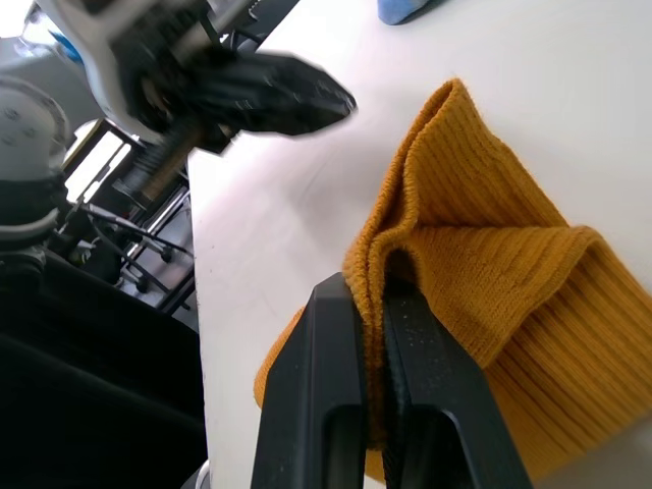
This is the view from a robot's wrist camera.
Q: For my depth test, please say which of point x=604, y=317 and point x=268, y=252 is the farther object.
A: point x=268, y=252
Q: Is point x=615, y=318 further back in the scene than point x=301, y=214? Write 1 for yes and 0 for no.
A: 0
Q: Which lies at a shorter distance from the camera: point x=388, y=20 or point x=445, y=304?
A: point x=445, y=304
